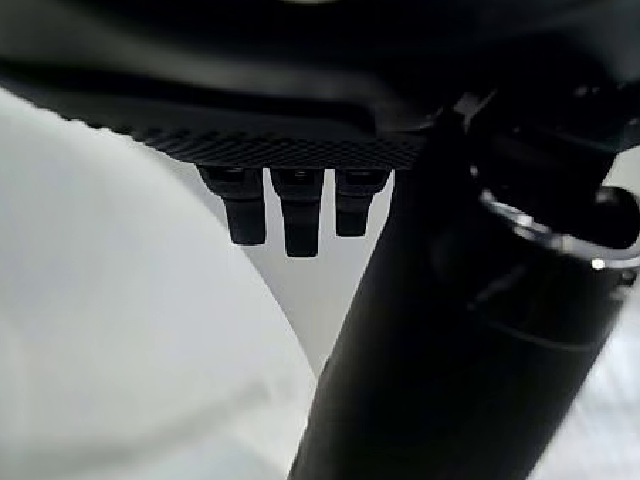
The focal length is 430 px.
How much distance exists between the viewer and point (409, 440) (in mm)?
81

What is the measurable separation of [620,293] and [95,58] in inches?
3.51

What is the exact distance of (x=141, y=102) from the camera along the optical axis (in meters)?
0.07

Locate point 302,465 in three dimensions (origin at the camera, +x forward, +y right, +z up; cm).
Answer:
(10.4, -0.4, -5.5)

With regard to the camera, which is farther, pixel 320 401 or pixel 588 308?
pixel 320 401

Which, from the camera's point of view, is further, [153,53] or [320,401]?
[320,401]

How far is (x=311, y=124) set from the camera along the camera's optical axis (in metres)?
0.07

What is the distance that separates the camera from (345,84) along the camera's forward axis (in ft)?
0.20

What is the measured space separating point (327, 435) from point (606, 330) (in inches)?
2.35

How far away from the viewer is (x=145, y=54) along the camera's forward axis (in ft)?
0.22

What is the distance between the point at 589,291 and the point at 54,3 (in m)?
0.09

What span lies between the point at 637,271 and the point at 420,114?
0.136 ft

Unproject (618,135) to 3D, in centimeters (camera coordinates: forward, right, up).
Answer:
(6.3, 4.6, 1.6)

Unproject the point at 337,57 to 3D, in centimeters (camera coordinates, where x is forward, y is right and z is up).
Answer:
(6.0, 0.2, 2.5)

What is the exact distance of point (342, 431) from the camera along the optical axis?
0.09m

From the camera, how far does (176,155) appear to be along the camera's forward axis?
8.5 cm

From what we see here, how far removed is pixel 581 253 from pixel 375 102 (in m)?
0.04

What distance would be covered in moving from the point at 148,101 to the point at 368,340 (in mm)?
55

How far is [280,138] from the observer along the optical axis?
75 millimetres

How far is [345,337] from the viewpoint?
0.290ft

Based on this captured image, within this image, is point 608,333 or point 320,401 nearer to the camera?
point 608,333
